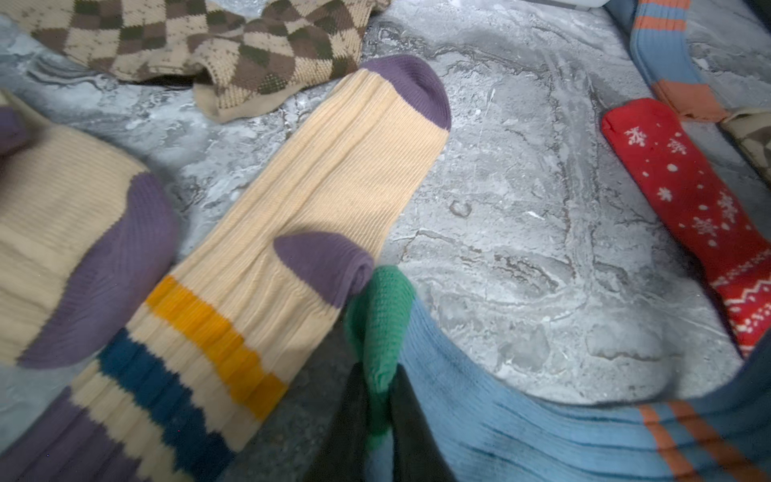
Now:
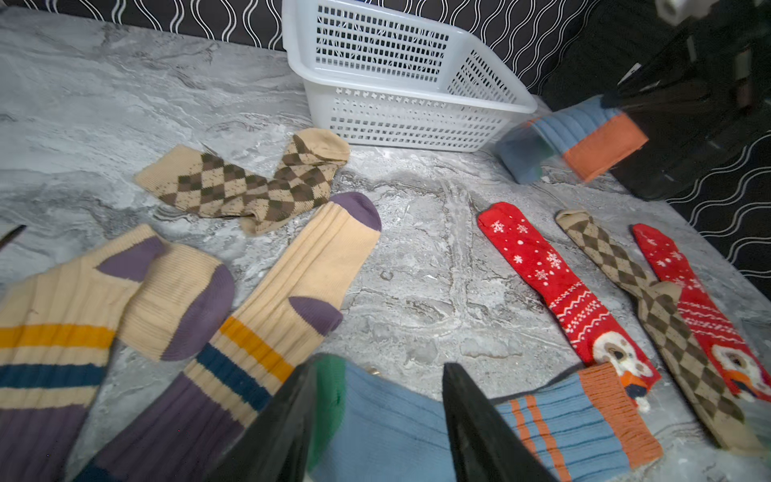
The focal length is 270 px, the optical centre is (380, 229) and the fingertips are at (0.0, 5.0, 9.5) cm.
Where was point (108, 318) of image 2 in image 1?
out of view
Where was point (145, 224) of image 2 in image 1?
[5, 88]
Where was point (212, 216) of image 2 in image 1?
[137, 79]
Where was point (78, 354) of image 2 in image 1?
out of view
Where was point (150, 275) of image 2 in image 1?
[5, 188]
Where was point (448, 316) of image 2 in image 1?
[564, 285]
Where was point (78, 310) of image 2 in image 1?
out of view
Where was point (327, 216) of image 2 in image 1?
[355, 95]
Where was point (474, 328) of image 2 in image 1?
[607, 307]
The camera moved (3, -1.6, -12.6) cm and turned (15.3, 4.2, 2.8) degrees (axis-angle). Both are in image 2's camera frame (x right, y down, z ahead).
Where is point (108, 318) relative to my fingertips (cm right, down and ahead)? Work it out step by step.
Same point in image 1: out of view, so can't triangulate
Depth by eye ≈ 19.2 cm
Right of the camera ≈ -19.4 cm
Down from the camera ≈ 6.0 cm
Offset = (right, down, depth) - fingertips = (-19.4, 6.0, 19.2) - (0.0, 5.0, 9.5) = (-19.4, 1.0, 9.7) cm
If I closed now, would that point be between the fingertips? no
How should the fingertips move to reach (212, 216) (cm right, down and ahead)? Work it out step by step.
Same point in image 1: (137, 79)
Lens distortion: small
With the camera's turn undone = (137, 79) rotated by (-15.3, -4.2, -2.8) degrees = (121, 168)
Shift in x = 121 - 212 = -91 px
Pixels from centre = 121 - 380 = -259 px
Depth = (focal length × move right - pixels from centre × move ahead) / shift = (270 × 3 - (-259) × (-12.6)) / (-91) = (810 - 3263.4) / (-91) = -2453.4 / (-91) = 27.0 cm
Right of the camera = (x - centre x) × depth / focal length = (212 - 380) × 27.0 / 270 = -16.8 cm
Down from the camera = (y - centre y) × depth / focal length = (216 - 229) × 27.0 / 270 = -1.3 cm
Offset = (right, down, depth) - fingertips = (-16.8, -1.3, 27.0) - (0.0, 5.0, 9.5) = (-16.8, -6.3, 17.5) cm
If I closed now, would that point be between the fingertips? no
